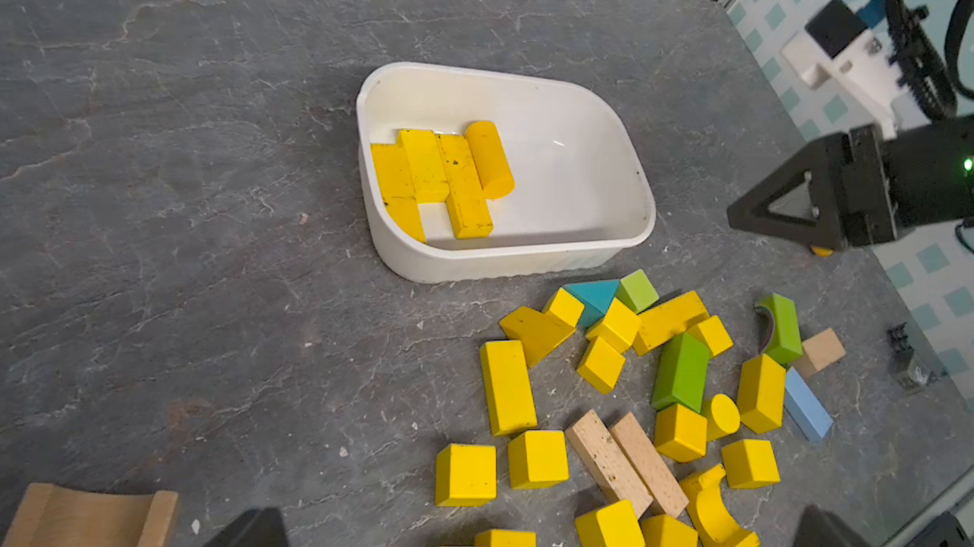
the on-screen vertical direction for getting the green block near (684, 355) to the white tray near (577, 211) is up
In the image, the sideways direction toward the green block near (684, 355) for the gripper is right.
Increasing the gripper's distance from the white tray near (577, 211) requires a lateral move to the left.
